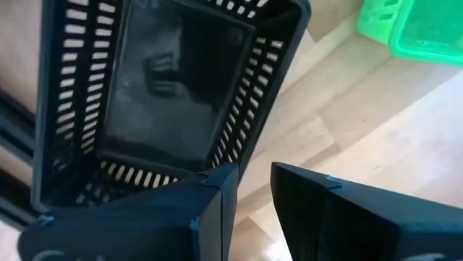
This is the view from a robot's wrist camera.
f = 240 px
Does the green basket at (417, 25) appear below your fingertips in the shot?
No

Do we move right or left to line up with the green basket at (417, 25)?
Right

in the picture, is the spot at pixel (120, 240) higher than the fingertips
No

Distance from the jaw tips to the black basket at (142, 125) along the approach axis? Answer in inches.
Approx. 2.4in

